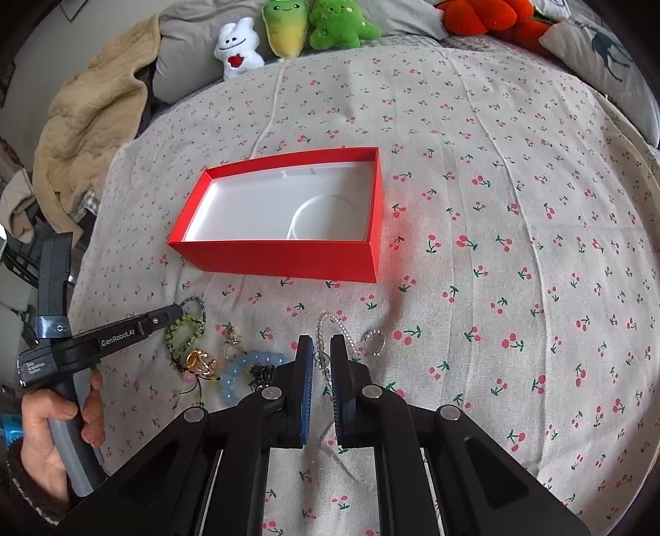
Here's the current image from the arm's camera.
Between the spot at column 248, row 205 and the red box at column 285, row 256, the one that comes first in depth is the red box at column 285, row 256.
